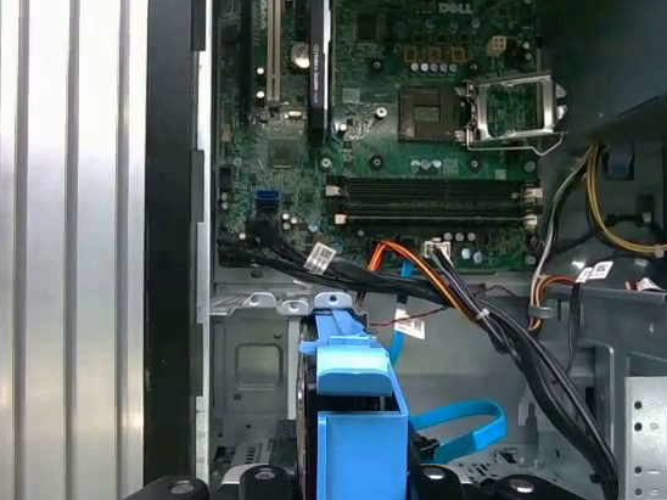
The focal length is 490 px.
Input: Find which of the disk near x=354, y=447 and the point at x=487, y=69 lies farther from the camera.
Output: Probably the point at x=487, y=69.
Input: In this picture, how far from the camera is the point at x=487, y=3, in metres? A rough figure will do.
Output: Estimated at 0.38 metres.
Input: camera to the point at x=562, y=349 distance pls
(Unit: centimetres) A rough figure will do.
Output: Approximately 33 centimetres.
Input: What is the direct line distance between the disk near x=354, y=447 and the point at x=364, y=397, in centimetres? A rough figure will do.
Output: Roughly 1 centimetre in a straight line.
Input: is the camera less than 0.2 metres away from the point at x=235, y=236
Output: no
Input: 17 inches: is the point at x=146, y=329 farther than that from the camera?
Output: no
